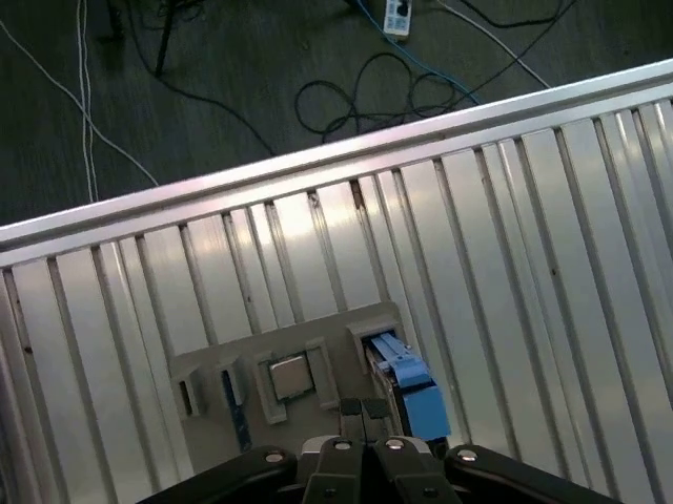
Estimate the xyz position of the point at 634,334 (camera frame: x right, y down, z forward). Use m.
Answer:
(0.283, 0.073, 0.388)

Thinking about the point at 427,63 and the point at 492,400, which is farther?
the point at 427,63

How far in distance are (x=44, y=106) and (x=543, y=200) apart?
1.372 meters

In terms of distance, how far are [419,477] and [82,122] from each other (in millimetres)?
1404

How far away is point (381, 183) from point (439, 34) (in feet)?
3.596

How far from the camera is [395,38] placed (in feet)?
4.060

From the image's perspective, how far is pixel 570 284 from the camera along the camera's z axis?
1.272ft

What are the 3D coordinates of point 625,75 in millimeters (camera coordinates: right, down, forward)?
(278, -174, 394)

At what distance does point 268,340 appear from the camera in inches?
14.40

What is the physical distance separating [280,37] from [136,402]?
1158 mm

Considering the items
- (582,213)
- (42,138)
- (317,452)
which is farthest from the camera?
(42,138)

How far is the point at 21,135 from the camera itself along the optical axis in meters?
1.199

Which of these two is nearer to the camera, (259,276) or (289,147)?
(259,276)

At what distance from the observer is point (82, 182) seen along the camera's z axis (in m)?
1.191

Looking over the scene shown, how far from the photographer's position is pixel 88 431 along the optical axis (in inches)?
14.39

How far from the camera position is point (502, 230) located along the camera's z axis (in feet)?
1.279

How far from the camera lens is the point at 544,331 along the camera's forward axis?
385mm
